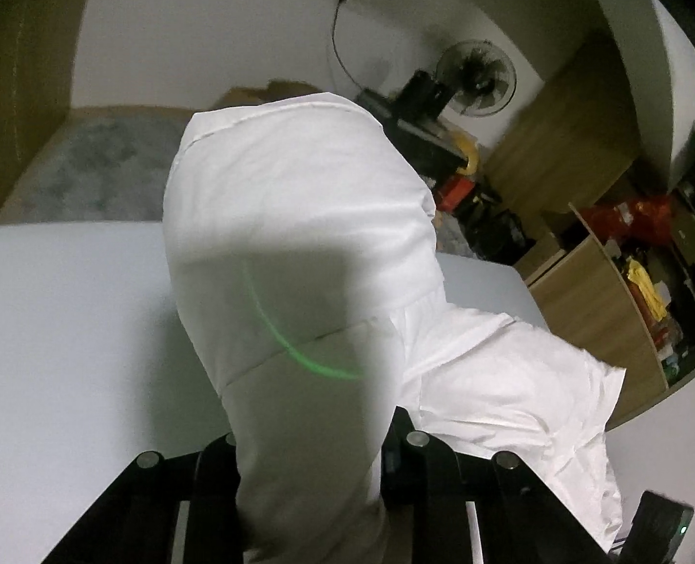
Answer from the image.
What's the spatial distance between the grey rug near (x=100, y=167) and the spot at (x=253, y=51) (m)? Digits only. 0.857
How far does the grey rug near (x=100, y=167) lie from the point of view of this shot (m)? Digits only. 0.730
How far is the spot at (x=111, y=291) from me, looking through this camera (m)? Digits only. 0.236
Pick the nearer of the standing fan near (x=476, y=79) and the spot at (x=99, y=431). spot at (x=99, y=431)
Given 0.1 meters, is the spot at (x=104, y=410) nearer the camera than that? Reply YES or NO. NO
